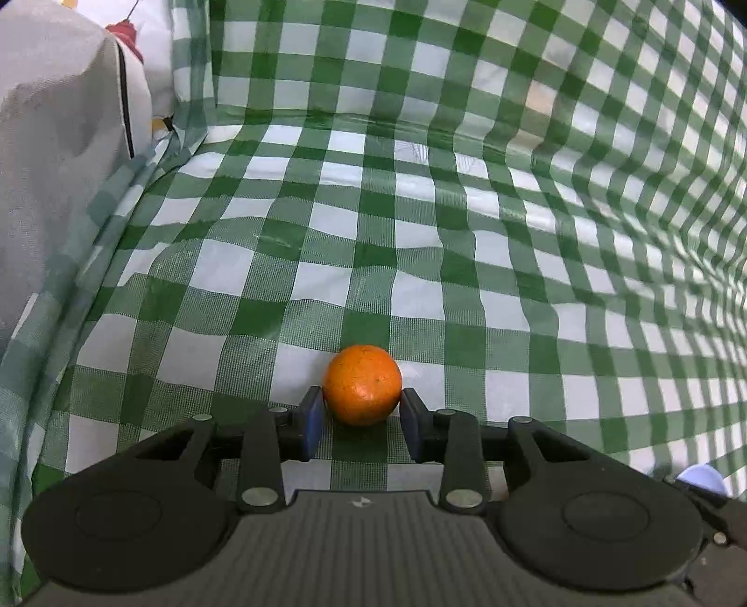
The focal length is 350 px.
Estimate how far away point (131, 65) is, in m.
0.157
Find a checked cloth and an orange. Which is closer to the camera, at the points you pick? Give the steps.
Checked cloth: pixel (420, 243), depth ≈ 24.6 cm
Orange: pixel (362, 391), depth ≈ 14.2 cm
Compare the depths: 14.2 < 24.6
Closer to the camera: orange
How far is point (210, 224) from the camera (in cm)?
21.2
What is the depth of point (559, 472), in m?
0.062
